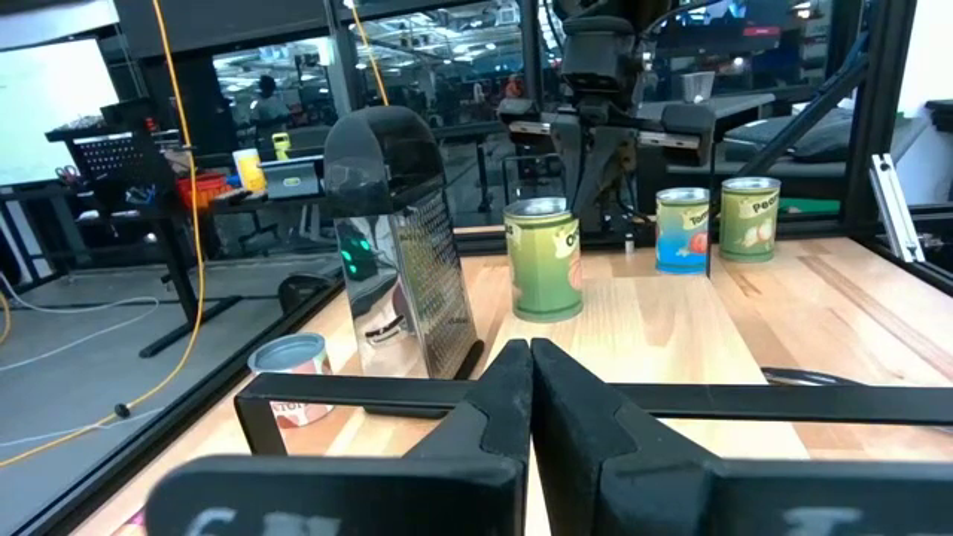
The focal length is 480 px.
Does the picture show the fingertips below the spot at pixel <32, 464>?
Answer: No.
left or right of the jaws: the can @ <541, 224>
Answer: Should be right.
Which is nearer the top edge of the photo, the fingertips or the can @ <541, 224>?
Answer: The can @ <541, 224> is nearer the top of the photo than the fingertips.
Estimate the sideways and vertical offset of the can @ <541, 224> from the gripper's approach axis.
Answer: It's 4.1 cm right and 4.8 cm down.
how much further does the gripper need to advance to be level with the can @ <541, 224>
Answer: 31.2 cm forward.
